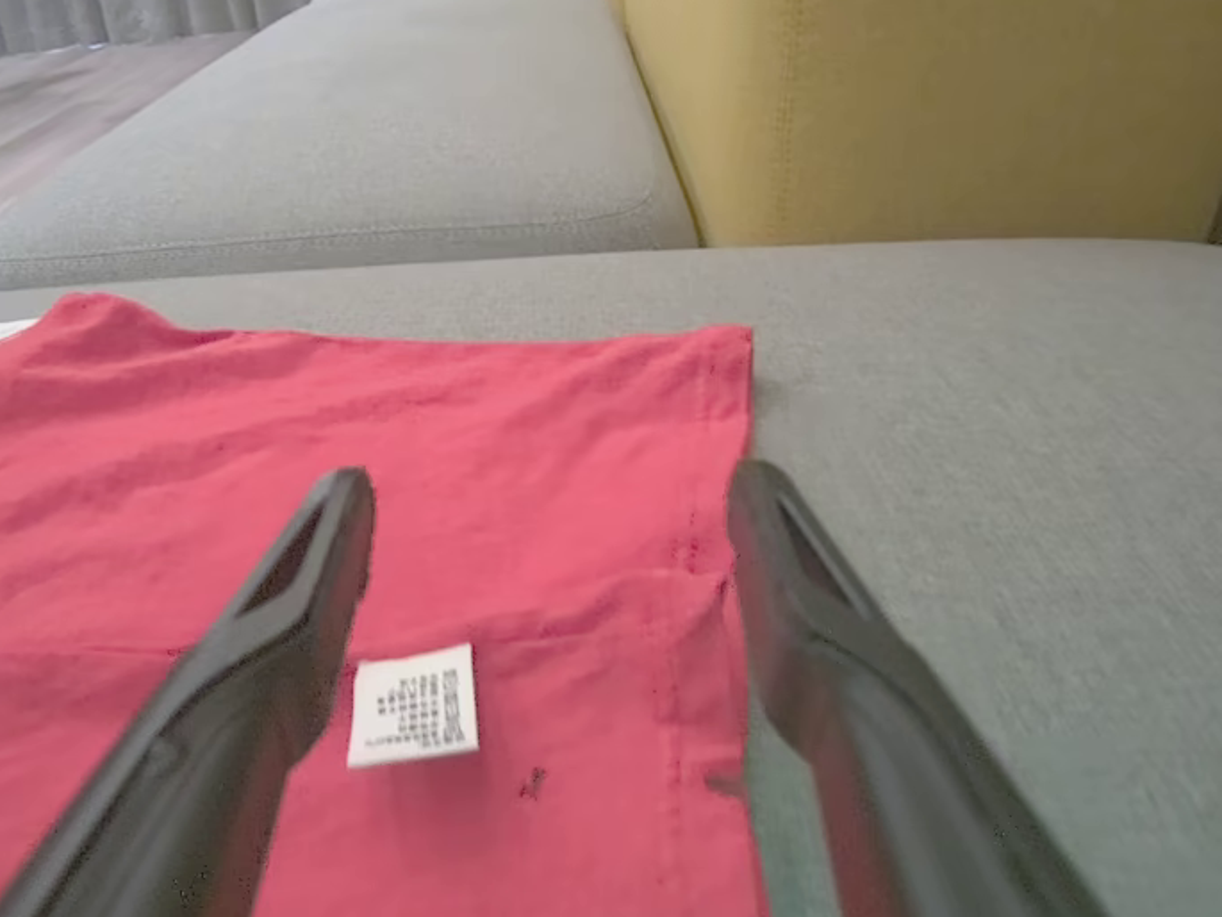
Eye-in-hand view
<question>What's the depth of the label in this frame?</question>
<answer>approx. 7.2 inches</answer>
<question>What would you say the width of the label is?</question>
<answer>approx. 1.0 inches</answer>
